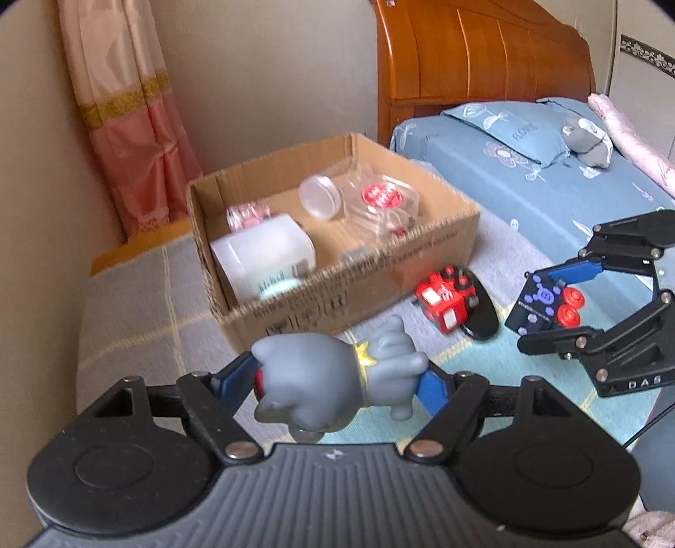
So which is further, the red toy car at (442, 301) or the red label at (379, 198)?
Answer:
red label
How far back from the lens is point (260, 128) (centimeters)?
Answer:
98.2
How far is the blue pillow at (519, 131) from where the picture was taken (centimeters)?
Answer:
78.7
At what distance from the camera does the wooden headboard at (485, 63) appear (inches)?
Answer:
36.7
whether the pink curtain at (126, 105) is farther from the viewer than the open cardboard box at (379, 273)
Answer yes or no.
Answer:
yes
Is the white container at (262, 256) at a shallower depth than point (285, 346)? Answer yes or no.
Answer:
no
